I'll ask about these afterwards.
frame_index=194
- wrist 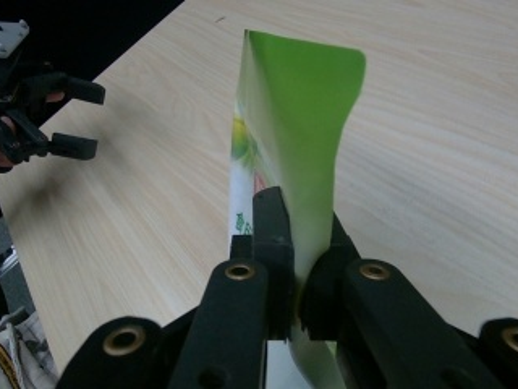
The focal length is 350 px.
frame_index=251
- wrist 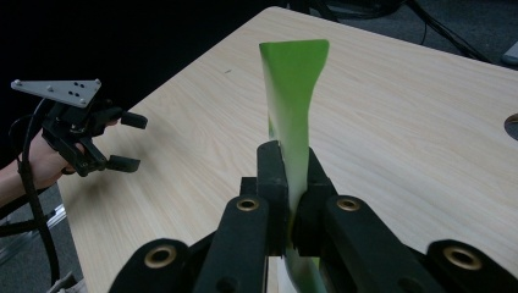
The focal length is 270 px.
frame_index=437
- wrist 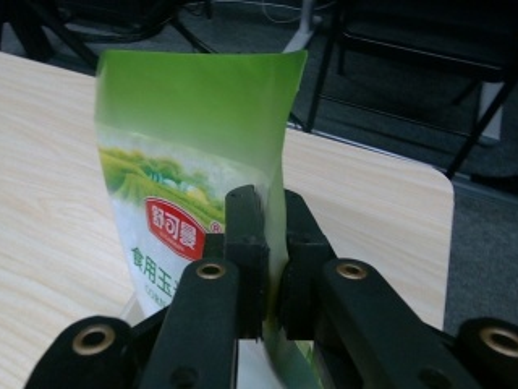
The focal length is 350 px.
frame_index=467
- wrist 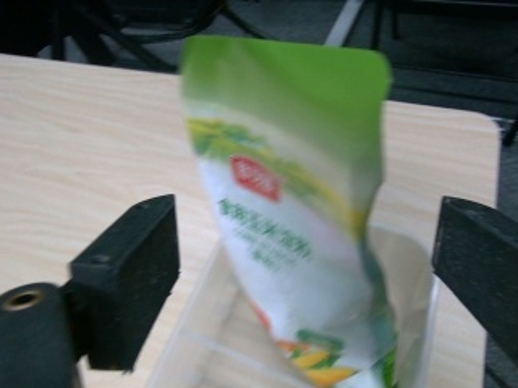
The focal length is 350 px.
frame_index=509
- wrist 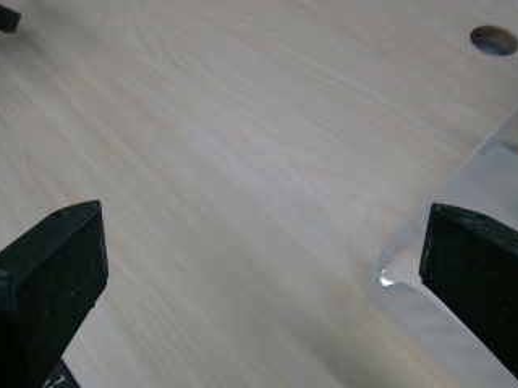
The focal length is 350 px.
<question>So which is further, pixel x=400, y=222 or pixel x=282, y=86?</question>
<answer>pixel x=282, y=86</answer>
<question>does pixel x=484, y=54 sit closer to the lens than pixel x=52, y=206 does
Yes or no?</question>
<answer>no</answer>
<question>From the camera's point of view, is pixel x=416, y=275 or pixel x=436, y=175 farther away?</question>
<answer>pixel x=436, y=175</answer>
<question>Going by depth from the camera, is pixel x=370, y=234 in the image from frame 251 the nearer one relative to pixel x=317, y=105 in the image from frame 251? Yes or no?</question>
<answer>yes</answer>
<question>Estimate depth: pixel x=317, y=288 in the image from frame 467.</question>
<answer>roughly 17.0 cm</answer>
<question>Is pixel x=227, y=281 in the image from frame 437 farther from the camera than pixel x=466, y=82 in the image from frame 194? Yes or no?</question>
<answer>no</answer>
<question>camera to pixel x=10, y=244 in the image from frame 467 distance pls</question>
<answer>roughly 37.0 cm</answer>
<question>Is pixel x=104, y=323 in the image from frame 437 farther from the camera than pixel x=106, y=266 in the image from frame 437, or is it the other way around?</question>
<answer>pixel x=106, y=266 in the image from frame 437</answer>
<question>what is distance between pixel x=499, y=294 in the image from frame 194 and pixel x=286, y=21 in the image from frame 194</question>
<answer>roughly 36.2 cm</answer>
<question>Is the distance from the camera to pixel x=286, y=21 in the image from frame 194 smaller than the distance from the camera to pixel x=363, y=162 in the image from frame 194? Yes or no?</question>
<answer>no</answer>
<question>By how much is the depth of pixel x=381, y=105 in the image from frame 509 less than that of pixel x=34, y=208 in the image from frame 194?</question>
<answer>5.7 cm</answer>
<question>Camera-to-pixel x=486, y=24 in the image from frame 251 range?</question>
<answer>roughly 124.8 cm</answer>
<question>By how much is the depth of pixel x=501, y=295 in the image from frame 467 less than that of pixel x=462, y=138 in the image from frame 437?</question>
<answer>117.2 cm</answer>
